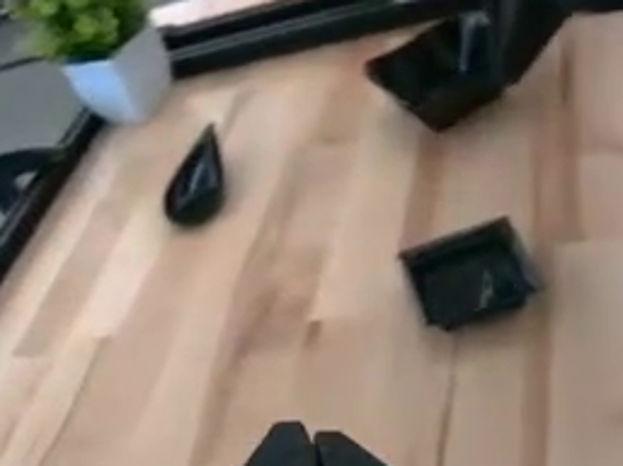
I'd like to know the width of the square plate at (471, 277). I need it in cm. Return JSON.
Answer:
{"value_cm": 5.8}
